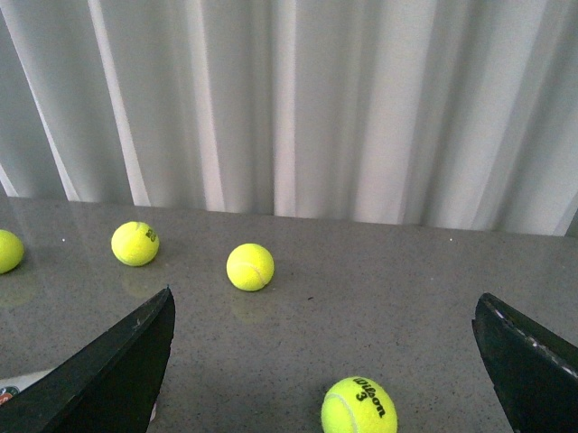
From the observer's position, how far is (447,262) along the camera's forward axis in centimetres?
59.7

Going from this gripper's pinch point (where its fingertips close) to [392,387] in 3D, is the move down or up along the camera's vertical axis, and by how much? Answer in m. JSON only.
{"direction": "down", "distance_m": 0.160}

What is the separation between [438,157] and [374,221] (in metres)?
0.166

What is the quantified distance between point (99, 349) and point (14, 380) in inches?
16.98

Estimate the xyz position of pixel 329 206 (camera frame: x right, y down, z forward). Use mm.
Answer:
(78, -29, 710)

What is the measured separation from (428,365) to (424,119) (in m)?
0.396

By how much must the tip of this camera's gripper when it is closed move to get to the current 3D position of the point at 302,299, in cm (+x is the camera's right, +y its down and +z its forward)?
(1.1, 8.8, 41.0)

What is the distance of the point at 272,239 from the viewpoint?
64.4 cm

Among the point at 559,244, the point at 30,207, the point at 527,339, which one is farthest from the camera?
the point at 30,207

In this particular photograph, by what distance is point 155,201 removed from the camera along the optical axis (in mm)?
735

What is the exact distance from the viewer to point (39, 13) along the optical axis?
0.564 meters

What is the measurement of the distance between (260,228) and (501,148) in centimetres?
44.3

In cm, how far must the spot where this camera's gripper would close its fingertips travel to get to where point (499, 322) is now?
4.6

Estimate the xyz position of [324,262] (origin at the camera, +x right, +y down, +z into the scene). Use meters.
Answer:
(0.057, 0.068, 0.584)

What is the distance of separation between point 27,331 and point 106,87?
0.414m

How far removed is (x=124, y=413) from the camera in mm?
76

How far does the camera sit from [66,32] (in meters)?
0.589

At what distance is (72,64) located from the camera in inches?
24.28

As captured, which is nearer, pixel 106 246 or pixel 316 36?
pixel 316 36

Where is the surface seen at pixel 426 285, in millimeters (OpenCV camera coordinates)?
(207, 98, 541)

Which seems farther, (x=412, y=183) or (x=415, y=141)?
(x=412, y=183)

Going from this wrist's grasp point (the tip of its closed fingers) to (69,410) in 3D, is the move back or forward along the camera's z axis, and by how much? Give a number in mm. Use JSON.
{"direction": "back", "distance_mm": 40}

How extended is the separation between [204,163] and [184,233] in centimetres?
13.6

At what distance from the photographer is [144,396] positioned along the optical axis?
3.32 inches

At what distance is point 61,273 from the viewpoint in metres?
0.549

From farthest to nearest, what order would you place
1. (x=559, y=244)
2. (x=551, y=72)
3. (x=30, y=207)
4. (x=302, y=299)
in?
1. (x=30, y=207)
2. (x=559, y=244)
3. (x=551, y=72)
4. (x=302, y=299)

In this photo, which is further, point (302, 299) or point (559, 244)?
point (559, 244)
